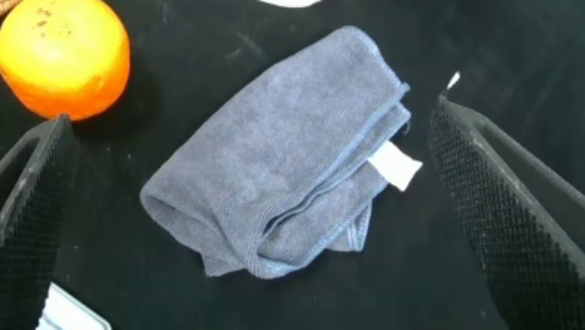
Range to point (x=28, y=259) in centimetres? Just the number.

8.6

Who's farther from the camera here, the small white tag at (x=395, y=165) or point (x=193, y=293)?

small white tag at (x=395, y=165)

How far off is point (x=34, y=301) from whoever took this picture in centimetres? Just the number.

9.0

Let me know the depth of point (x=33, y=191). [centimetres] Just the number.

8.7

